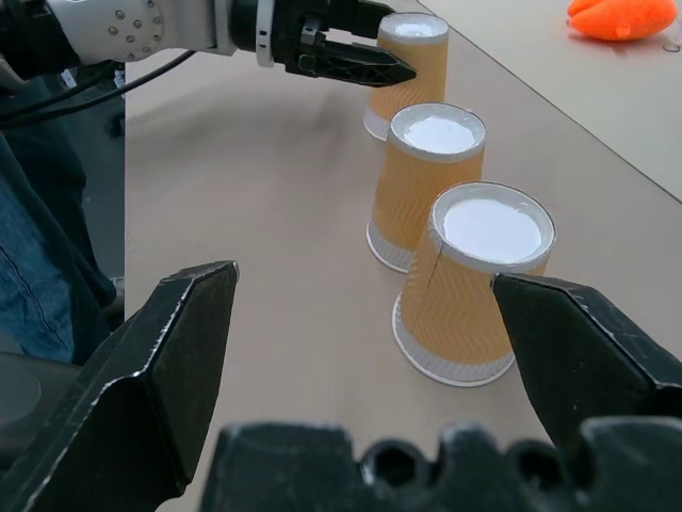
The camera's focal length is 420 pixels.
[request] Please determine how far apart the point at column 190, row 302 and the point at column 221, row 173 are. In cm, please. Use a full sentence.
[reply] The straight-line distance between the point at column 190, row 302 and the point at column 221, row 173 is 29.8 centimetres.
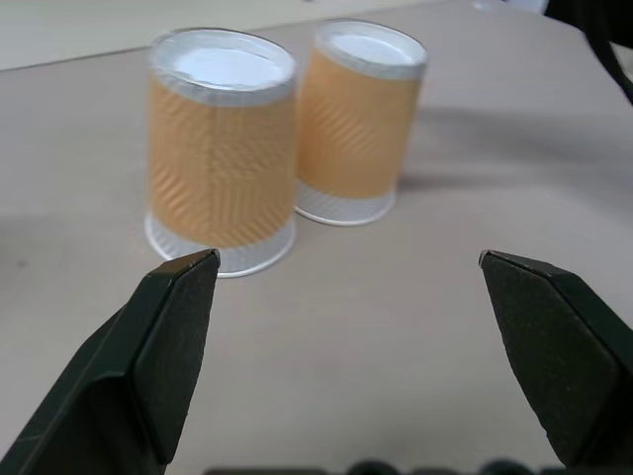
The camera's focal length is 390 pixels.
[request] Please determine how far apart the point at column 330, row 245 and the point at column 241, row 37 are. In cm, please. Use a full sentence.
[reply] The straight-line distance between the point at column 330, row 245 and the point at column 241, row 37 is 11.1 centimetres.
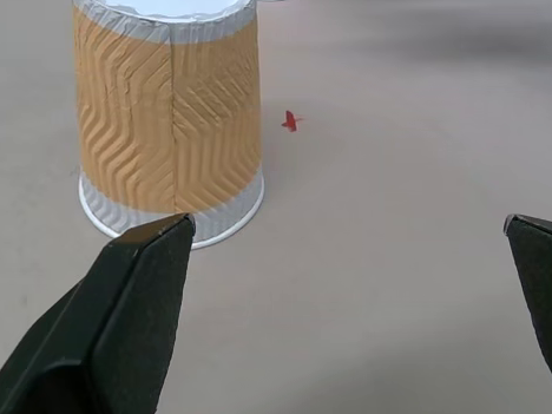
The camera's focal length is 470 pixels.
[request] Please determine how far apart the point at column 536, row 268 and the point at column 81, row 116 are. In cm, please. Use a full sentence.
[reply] The straight-line distance between the point at column 536, row 268 and the point at column 81, row 116 is 14.5 centimetres.
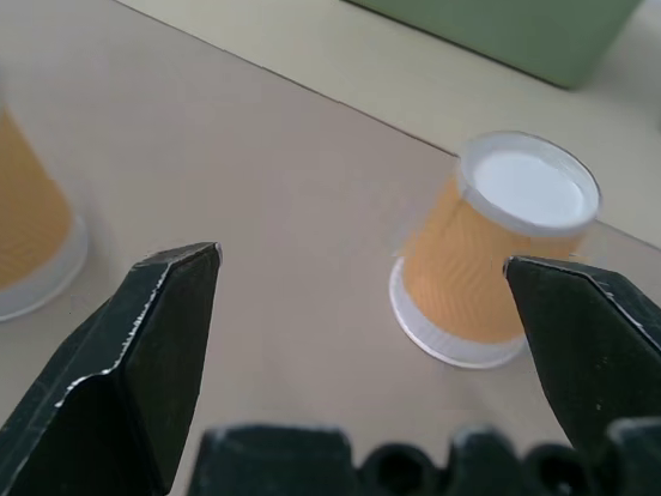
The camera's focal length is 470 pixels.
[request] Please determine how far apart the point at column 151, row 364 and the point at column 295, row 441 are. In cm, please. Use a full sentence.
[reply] The straight-line distance between the point at column 151, row 364 and the point at column 295, row 441 is 2.3 centimetres.
